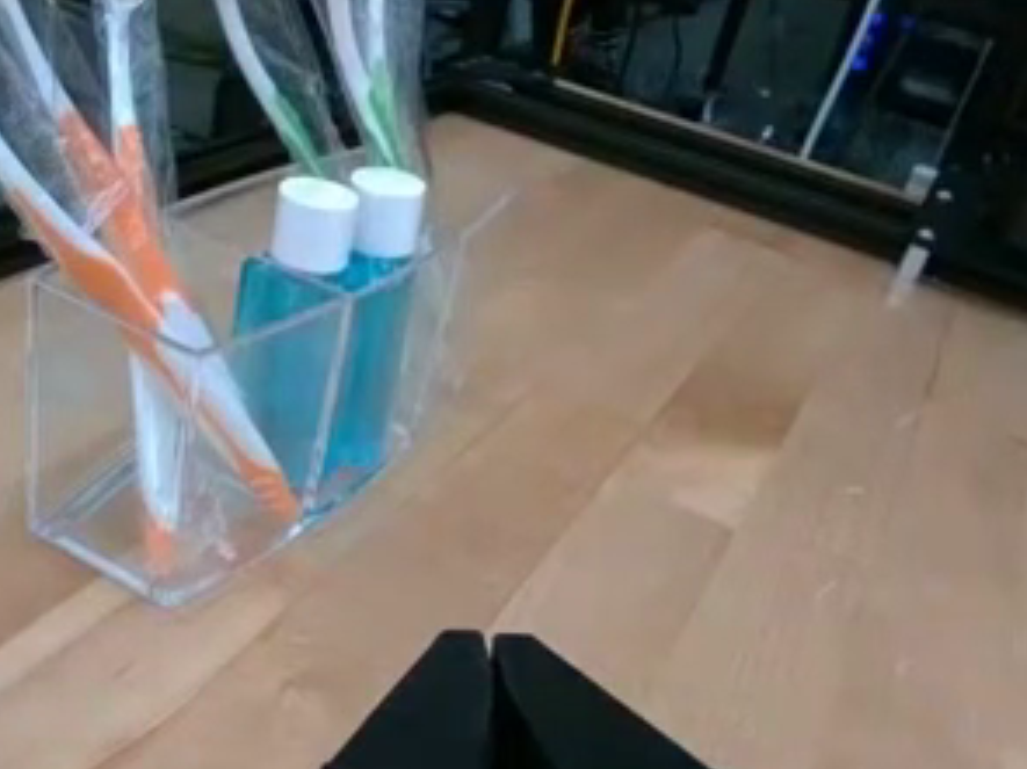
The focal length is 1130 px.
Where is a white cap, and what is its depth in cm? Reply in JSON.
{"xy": [315, 213], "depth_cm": 30.5}
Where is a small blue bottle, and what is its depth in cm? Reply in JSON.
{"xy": [290, 297], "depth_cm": 31.3}
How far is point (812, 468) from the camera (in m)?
0.44
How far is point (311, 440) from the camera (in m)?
0.33
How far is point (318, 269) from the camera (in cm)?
31.0
